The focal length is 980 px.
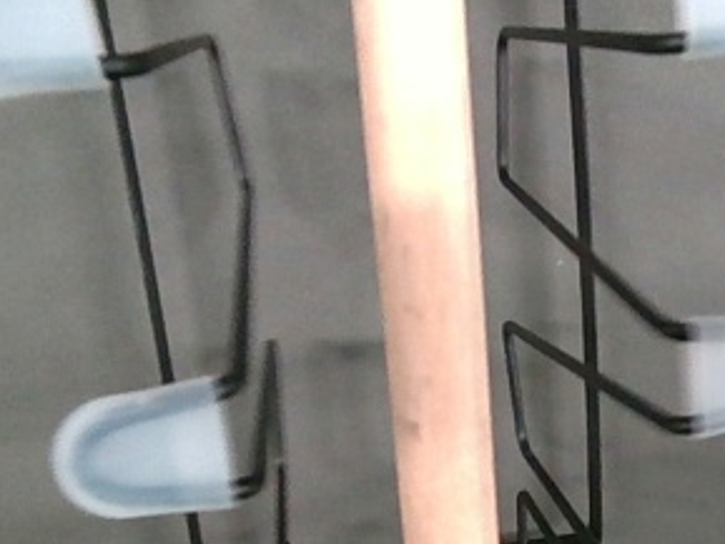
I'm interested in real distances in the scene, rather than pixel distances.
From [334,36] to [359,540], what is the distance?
0.555 ft

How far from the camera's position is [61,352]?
32.4cm

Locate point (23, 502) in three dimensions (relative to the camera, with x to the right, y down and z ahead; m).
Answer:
(-0.109, 0.076, 0.334)

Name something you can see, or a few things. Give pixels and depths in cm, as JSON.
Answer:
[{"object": "rod", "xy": [422, 231], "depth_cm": 12.8}]

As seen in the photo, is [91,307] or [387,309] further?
[91,307]

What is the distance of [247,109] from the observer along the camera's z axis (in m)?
0.311

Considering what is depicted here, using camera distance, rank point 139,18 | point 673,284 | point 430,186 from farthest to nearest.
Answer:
point 673,284 → point 139,18 → point 430,186

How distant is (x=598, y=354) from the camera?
0.331 meters

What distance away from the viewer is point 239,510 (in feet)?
1.109

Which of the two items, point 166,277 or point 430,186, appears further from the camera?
point 166,277

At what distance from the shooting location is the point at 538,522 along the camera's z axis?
13.34 inches

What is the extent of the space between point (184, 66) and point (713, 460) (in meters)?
0.225

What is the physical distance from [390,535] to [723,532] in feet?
0.415

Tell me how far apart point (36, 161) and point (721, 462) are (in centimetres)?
25.1

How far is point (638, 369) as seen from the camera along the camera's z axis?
333mm

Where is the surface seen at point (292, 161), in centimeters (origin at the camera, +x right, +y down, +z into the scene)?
(-2.0, -3.4, 31.4)

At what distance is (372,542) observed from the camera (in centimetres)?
34.0

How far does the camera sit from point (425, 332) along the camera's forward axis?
131 millimetres
